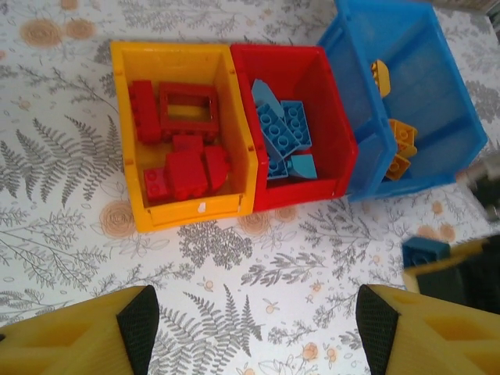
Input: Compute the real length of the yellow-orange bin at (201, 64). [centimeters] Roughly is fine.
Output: Looks like 18cm.
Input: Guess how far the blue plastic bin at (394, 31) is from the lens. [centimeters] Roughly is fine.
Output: Around 43cm.
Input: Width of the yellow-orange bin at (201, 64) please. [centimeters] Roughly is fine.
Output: 12cm
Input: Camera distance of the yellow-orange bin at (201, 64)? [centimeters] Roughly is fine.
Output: About 33cm from the camera.
